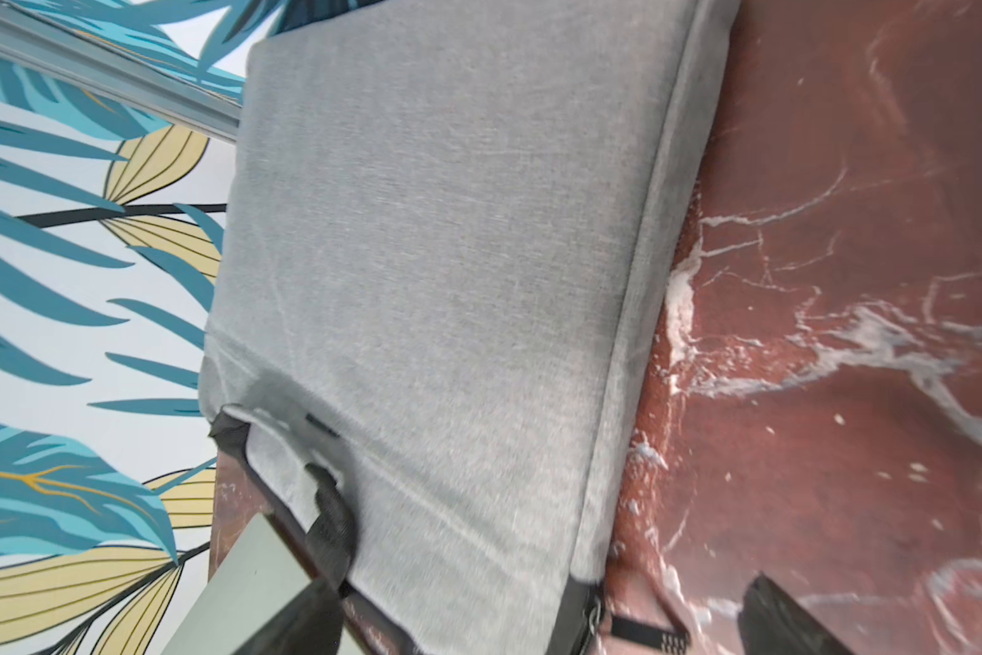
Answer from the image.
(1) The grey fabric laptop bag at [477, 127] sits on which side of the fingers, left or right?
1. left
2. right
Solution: 1
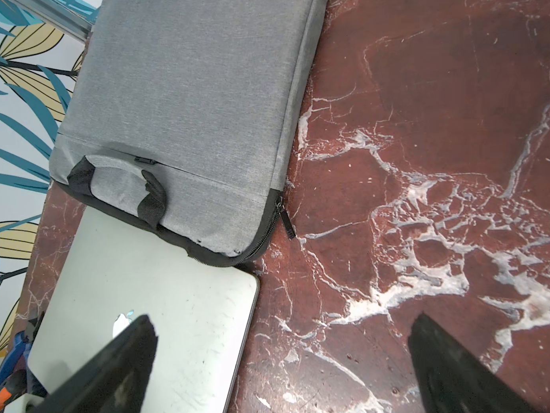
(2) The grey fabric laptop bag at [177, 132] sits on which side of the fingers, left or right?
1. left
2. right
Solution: 1
